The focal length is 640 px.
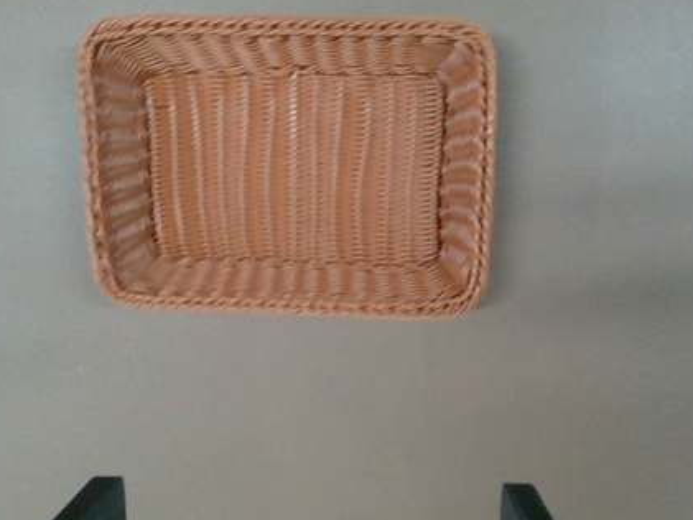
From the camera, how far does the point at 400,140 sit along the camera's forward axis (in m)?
0.58

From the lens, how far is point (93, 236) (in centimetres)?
55.6

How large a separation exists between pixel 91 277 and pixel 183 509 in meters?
0.26

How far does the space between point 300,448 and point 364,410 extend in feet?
0.26

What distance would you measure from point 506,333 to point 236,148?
1.013 feet

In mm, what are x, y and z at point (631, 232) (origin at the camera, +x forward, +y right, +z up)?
(588, 264, 25)

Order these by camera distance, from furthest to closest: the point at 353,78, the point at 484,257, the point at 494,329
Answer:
the point at 494,329
the point at 353,78
the point at 484,257

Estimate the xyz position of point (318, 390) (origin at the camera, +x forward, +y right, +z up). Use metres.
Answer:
(0.632, -0.028, -0.130)

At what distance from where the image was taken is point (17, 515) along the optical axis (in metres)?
0.67

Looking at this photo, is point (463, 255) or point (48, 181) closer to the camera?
point (463, 255)

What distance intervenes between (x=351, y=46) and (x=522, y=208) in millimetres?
212

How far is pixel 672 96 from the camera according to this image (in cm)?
56.6

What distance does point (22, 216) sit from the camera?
0.62m

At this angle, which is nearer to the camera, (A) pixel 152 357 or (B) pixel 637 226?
(B) pixel 637 226

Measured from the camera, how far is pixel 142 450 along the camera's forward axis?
0.65m

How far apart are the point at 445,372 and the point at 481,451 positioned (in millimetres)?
91

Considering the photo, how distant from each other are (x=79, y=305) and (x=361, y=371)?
0.937ft

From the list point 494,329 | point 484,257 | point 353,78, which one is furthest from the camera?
point 494,329

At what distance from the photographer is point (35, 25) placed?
1.932ft

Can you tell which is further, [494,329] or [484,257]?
[494,329]

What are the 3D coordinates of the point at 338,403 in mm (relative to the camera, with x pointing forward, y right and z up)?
(633, -8, -144)

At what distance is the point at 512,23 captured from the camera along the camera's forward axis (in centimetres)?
56.4

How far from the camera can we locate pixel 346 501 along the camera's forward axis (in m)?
0.65
